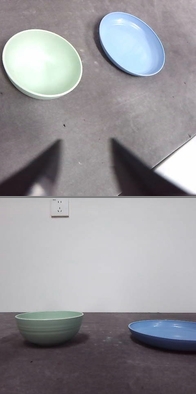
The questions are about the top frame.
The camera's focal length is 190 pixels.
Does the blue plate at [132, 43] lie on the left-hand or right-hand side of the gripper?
right

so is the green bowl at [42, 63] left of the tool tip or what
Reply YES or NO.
YES

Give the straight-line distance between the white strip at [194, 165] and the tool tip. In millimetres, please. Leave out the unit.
416

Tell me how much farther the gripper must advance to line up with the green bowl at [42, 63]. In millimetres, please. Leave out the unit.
271

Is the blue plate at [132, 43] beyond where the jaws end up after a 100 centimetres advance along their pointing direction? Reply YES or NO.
NO

